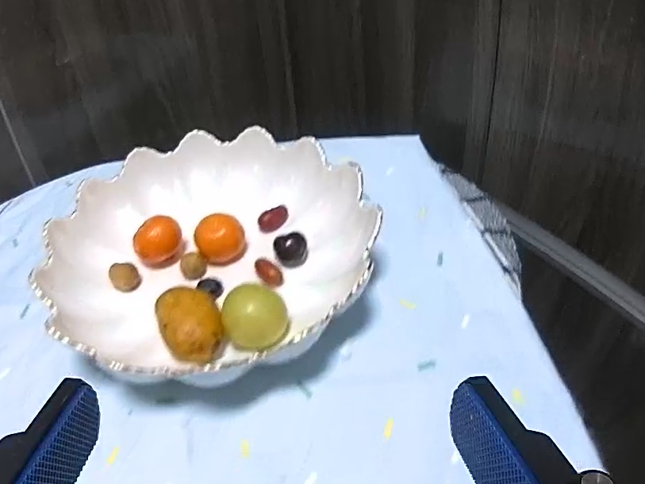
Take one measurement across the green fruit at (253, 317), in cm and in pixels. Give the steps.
Physical span ≈ 4.7 cm
Opposite edges: (222, 317), (288, 317)
Apparent span = 288 − 222 = 66 px
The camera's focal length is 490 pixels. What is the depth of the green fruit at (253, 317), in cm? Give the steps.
Depth = focal length × physical span ÷ apparent span = 490 × 4.7 ÷ 66 = 34.9 cm
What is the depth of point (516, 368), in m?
0.316
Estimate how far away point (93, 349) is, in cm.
31.6
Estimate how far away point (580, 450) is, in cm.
25.7
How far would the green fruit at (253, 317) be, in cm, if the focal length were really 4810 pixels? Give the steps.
Depth = focal length × physical span ÷ apparent span = 4810 × 4.7 ÷ 66 = 342.5 cm
